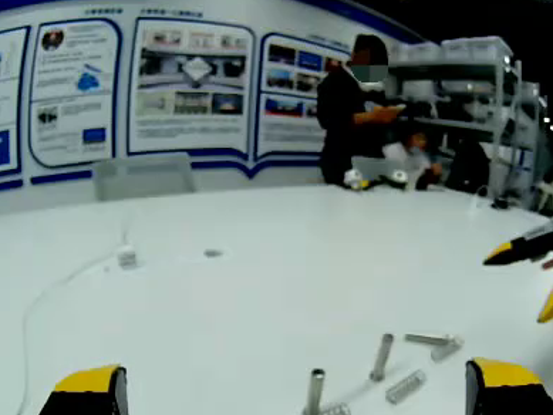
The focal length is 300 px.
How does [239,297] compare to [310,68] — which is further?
[310,68]

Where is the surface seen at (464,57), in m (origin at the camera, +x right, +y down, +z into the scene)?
(1.546, -1.300, 1.947)

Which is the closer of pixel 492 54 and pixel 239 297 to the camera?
pixel 239 297

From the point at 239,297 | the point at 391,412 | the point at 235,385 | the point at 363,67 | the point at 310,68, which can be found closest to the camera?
the point at 391,412

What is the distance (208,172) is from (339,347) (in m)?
2.112

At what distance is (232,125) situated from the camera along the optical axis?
229.3 centimetres

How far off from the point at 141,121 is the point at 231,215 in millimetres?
1511

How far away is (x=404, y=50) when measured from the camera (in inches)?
99.58

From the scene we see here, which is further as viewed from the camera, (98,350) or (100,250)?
(100,250)

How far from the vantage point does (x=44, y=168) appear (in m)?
1.645

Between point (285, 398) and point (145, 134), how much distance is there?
2099 mm

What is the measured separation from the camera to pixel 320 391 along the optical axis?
21.7 cm

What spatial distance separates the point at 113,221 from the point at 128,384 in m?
0.614

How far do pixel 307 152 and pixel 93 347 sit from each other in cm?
254.5

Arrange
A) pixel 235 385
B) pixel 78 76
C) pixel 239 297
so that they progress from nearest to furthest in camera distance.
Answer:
pixel 235 385
pixel 239 297
pixel 78 76

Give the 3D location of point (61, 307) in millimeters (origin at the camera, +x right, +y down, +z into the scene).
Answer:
(-324, 142, 349)

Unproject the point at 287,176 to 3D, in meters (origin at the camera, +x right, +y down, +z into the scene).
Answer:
(0.100, -0.272, 2.666)

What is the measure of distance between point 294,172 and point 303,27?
1.344 meters

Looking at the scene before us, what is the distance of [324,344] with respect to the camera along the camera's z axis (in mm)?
333

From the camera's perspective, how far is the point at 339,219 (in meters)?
0.866

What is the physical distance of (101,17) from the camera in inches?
61.36

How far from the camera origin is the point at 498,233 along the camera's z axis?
0.794 metres

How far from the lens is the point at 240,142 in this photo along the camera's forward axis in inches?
93.03
